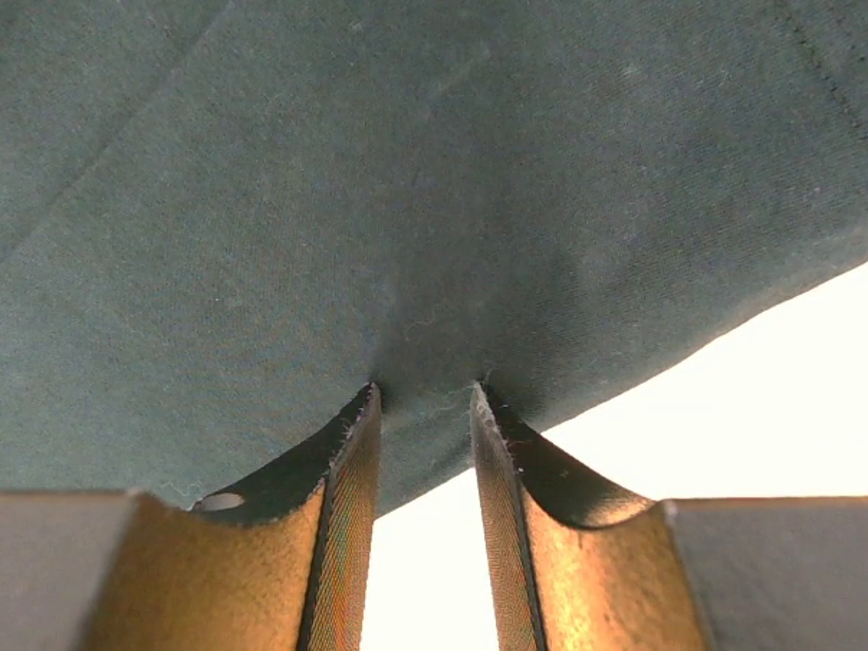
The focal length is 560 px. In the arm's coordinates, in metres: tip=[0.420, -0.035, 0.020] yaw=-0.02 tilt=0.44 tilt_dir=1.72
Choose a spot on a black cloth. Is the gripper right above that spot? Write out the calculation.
Black cloth: pixel (263, 197)
Spot straight below the gripper: (427, 401)
Error right in the picture ≈ -0.036 m
Error up in the picture ≈ 0.055 m
Picture right, in the arm's axes = (cos(yaw), sin(yaw)) = (cos(-0.02), sin(-0.02)) = (1.000, -0.020)
Picture up, in the arm's axes = (-sin(yaw), cos(yaw)) = (0.020, 1.000)
Move = error right × picture right + error up × picture up = -0.036 × (1.000, -0.020) + 0.055 × (0.020, 1.000) = (-0.035, 0.056) m
Target = tip + move = (0.420, -0.035) + (-0.035, 0.056) = (0.385, 0.021) m
Distance to move = √((-0.035)² + 0.056²) = 0.066 m
Lined up (within 0.02 m)? 0.066 ≥ 0.02, so no
